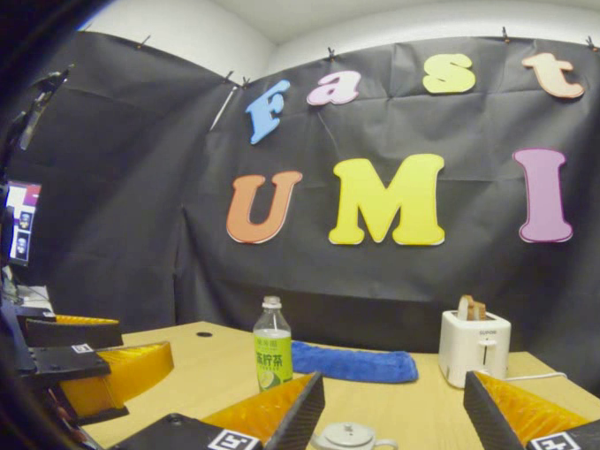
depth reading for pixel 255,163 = 117.5 cm.
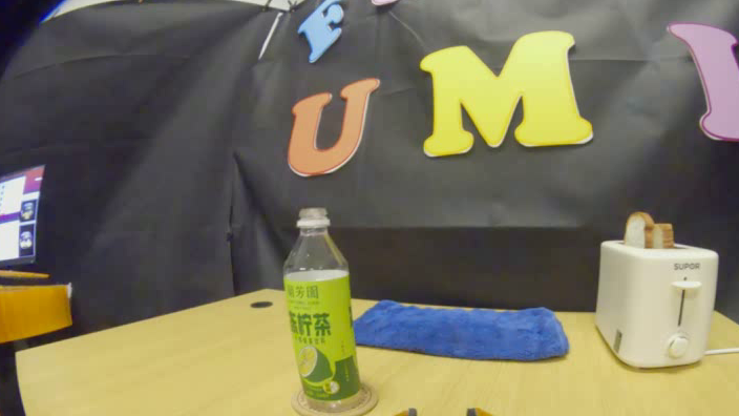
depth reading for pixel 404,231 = 73.6 cm.
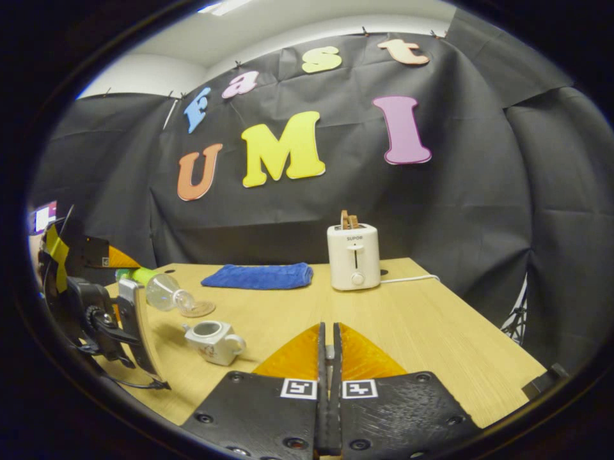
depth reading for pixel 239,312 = 40.2 cm.
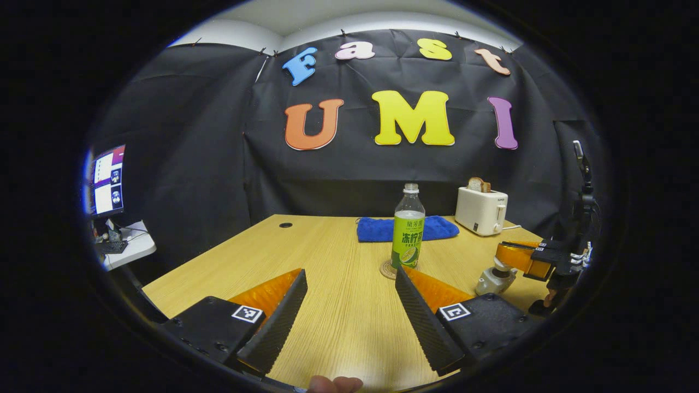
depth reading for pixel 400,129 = 63.4 cm.
